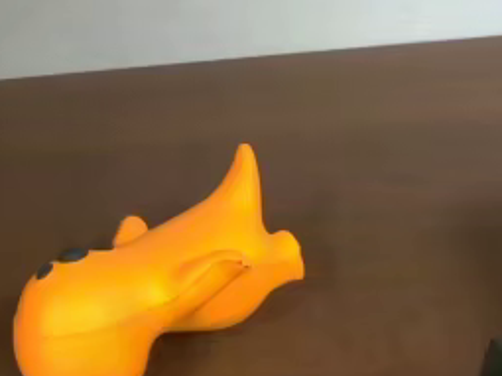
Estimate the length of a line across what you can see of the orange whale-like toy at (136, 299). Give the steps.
Physical size ≈ 12.8 cm
Opposite edges: (21, 369), (262, 223)
Size in pixels = sqrt((262 - 21)^2 + (369 - 223)^2) = 282 px
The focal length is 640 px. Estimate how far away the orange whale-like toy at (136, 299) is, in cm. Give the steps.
Depth = focal length * physical size / size in pixels = 640 * 12.8 / 282 = 29.0 cm
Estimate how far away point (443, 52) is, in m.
0.575
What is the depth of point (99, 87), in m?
0.608
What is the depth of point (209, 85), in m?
0.581
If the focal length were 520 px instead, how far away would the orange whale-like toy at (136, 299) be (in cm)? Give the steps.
Depth = focal length * physical size / size in pixels = 520 * 12.8 / 282 = 23.6 cm
